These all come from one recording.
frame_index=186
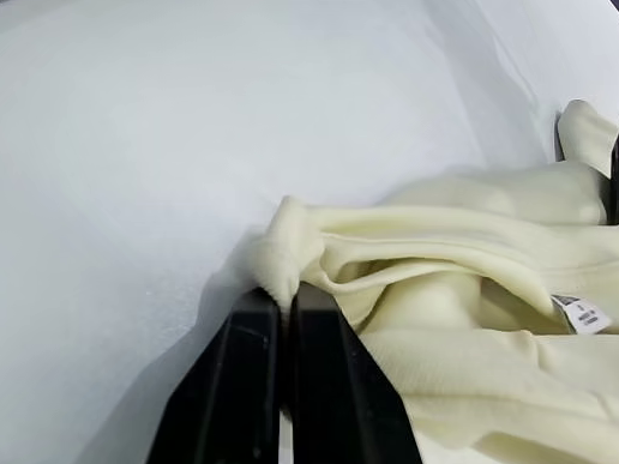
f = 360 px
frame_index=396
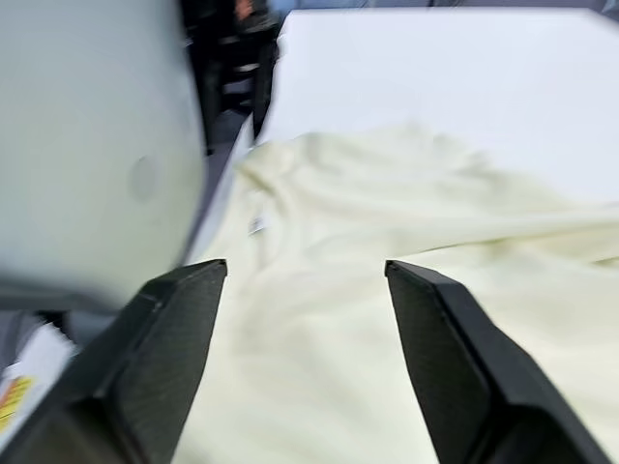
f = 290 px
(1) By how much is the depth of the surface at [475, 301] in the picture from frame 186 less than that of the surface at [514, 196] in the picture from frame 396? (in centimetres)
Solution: 15.6 centimeters
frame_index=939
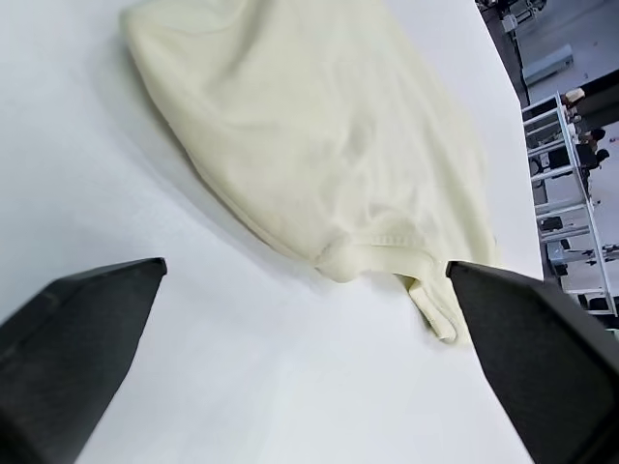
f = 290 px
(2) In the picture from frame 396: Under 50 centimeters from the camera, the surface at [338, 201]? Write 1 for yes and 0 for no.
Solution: 1
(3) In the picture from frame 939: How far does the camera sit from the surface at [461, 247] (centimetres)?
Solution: 30.8 centimeters
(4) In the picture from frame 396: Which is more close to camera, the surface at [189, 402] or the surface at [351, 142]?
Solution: The surface at [189, 402]
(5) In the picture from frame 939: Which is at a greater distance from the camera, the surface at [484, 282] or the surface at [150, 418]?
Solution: The surface at [150, 418]
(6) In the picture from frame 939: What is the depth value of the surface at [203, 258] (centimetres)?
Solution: 12.7 centimeters
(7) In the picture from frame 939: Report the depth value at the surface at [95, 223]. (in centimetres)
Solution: 10.4 centimeters
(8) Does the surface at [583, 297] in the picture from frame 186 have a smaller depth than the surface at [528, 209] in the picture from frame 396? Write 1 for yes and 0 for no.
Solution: 1
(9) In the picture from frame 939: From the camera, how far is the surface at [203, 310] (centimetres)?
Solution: 12.4 centimeters
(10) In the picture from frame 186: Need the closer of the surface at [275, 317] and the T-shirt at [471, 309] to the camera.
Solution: The surface at [275, 317]
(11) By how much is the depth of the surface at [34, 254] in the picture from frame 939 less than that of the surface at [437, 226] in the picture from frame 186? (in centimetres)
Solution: 2.8 centimeters
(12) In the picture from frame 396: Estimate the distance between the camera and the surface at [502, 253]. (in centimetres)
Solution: 23.9 centimeters
